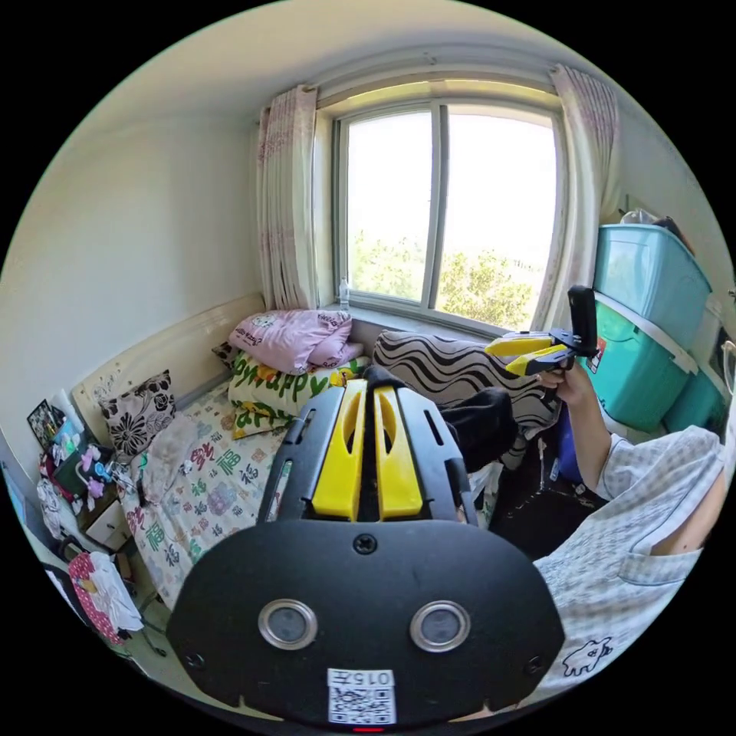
camera to pixel column 420, row 206 distance pls
Reply in plain English. The depth is 89.2 cm.
camera to pixel column 217, row 289 distance pls
Reply in plain English. The depth is 122.9 cm.
camera to pixel column 451, row 324 distance pls
Reply in plain English. The depth is 111.1 cm.
camera to pixel column 218, row 257 distance pls
Reply in plain English. The depth is 114.9 cm.
